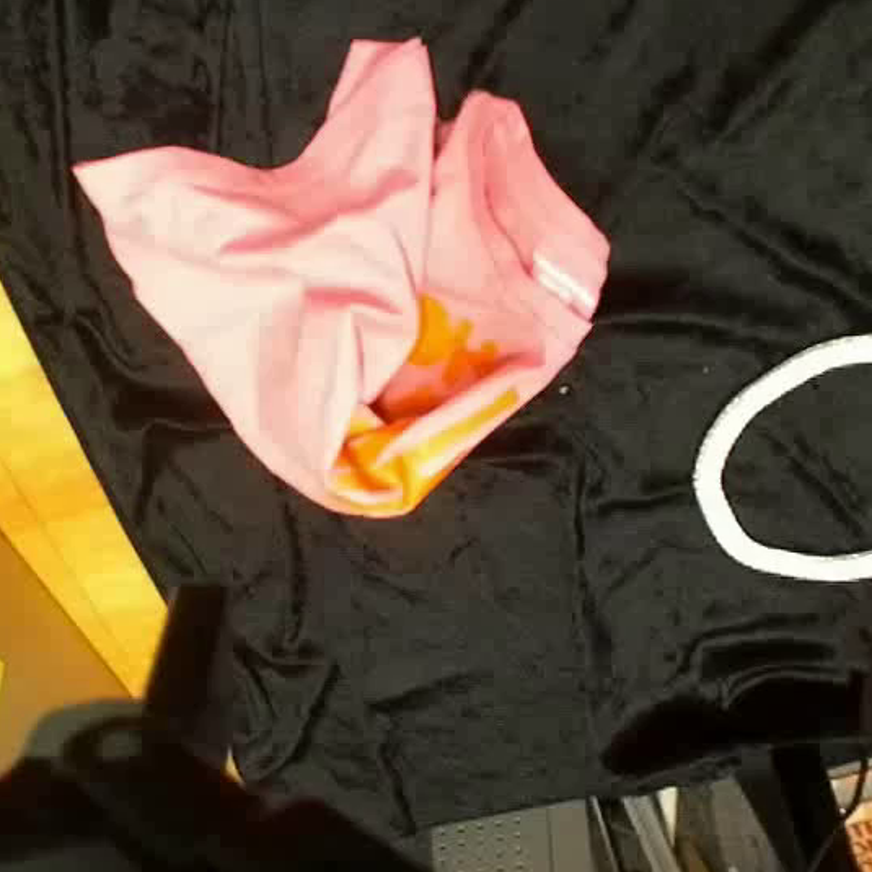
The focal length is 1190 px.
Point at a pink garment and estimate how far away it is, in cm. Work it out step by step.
Position in the image: (364, 279)
Edges: (198, 368), (531, 148)
Span in pixels = √((531 - 198)² + (368 - 148)²) = 399 px
Physical span ≈ 20.3 cm
Distance from the camera = focal length × physical span / span in pixels = 1190 × 20.3 / 399 = 60.5 cm
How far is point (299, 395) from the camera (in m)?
0.582
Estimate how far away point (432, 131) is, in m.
0.547
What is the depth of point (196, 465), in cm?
69.4
